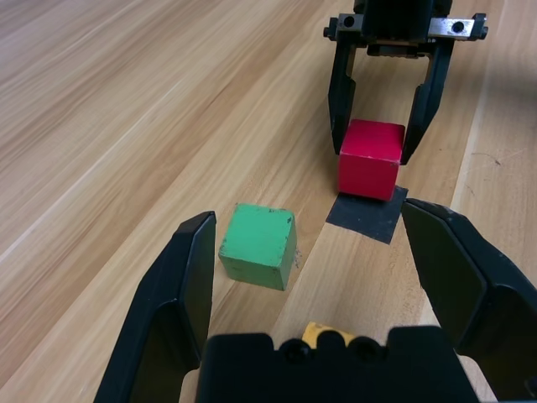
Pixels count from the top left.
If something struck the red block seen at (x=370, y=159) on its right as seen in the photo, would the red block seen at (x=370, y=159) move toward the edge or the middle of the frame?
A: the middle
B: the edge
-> A
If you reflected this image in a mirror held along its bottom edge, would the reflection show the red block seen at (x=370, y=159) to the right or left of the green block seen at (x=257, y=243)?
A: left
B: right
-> B
